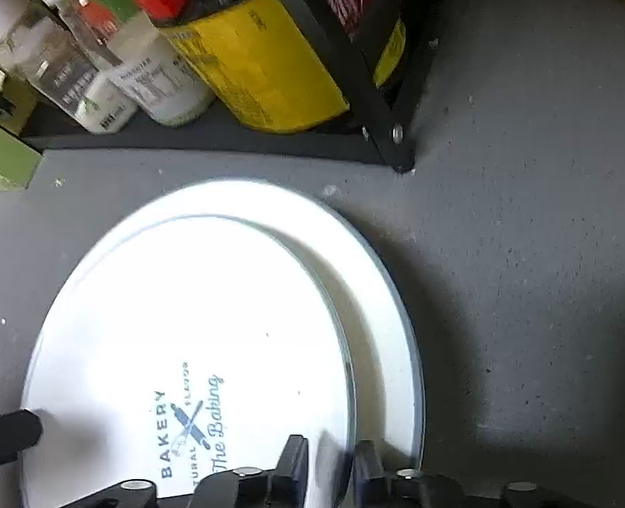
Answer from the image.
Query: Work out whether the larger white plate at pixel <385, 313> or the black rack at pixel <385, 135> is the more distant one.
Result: The black rack.
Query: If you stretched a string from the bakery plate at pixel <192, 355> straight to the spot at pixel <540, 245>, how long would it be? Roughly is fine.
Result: 0.14 metres.
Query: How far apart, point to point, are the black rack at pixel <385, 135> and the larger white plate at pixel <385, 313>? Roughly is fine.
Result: 0.09 metres.
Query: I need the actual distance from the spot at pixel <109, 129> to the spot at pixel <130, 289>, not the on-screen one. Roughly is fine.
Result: 0.18 metres.
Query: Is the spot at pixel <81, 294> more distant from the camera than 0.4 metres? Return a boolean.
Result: False
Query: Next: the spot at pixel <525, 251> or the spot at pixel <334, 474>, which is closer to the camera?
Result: The spot at pixel <334, 474>.
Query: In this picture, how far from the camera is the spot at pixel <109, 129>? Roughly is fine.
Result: 0.34 metres.
